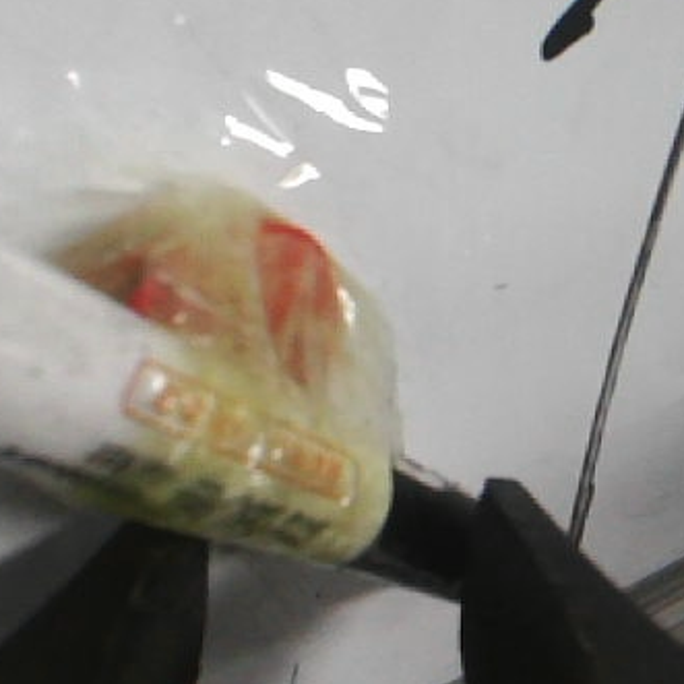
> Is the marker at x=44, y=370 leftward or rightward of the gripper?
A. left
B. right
A
